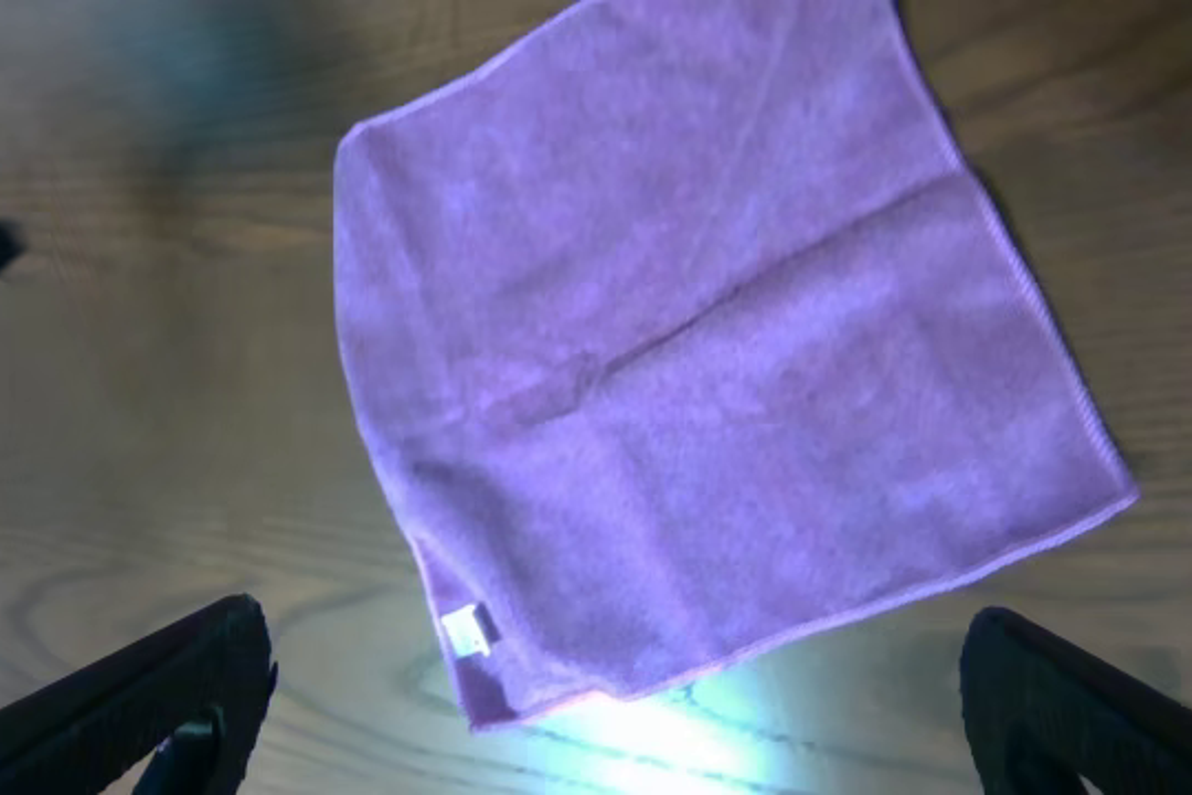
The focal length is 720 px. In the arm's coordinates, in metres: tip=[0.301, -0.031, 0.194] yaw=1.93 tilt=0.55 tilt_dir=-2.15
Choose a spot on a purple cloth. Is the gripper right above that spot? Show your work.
Purple cloth: at (731, 427)
Spot straight below the gripper: (784, 484)
Error right in the picture: about -0.021 m
Error up in the picture: about 0.022 m
Picture right, in the arm's axes = (cos(yaw), sin(yaw)) = (cos(1.93), sin(1.93)) = (-0.352, 0.936)
Picture up, in the arm's axes = (-sin(yaw), cos(yaw)) = (-0.936, -0.352)
Move = error right * picture right + error up * picture up = -0.021 * (-0.352, 0.936) + 0.022 * (-0.936, -0.352) = (-0.013, -0.027) m
Target = tip + move = (0.301, -0.031) + (-0.013, -0.027) = (0.288, -0.058) m
Length of the move = sqrt((-0.013)^2 + (-0.027)^2) = 0.030 m
Lined up (within 0.02 m)? 0.030 >= 0.02, so no
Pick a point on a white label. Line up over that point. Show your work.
White label: at (466, 632)
Spot straight below the gripper: (784, 484)
Error right in the picture: about -0.147 m
Error up in the picture: about -0.077 m
Picture right, in the arm's axes = (cos(yaw), sin(yaw)) = (cos(1.93), sin(1.93)) = (-0.352, 0.936)
Picture up, in the arm's axes = (-sin(yaw), cos(yaw)) = (-0.936, -0.352)
Move = error right * picture right + error up * picture up = -0.147 * (-0.352, 0.936) + (-0.077) * (-0.936, -0.352) = (0.124, -0.110) m
Target = tip + move = (0.301, -0.031) + (0.124, -0.110) = (0.425, -0.141) m
Length of the move = sqrt(0.124^2 + (-0.110)^2) = 0.166 m
Already lined up (within 0.02 m)? 0.166 >= 0.02, so no
